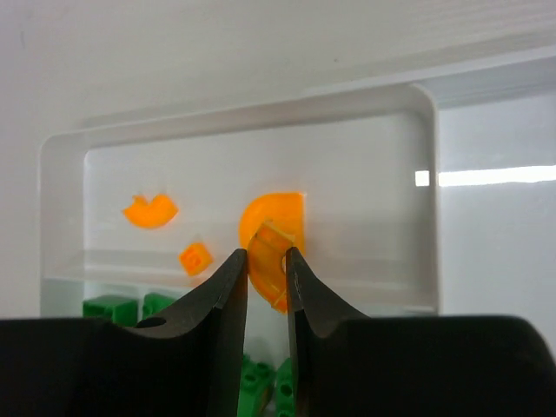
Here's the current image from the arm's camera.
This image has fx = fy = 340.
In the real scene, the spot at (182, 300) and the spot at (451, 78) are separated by 14.6 cm, point to point.
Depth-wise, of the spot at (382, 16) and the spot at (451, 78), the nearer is the spot at (451, 78).
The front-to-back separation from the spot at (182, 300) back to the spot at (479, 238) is 8.3 cm.
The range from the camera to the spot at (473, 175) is 17.6 cm.
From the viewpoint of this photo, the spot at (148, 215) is 24.4 cm away.
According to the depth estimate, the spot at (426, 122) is 17.9 cm from the camera.
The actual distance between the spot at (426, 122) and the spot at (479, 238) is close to 6.6 cm.
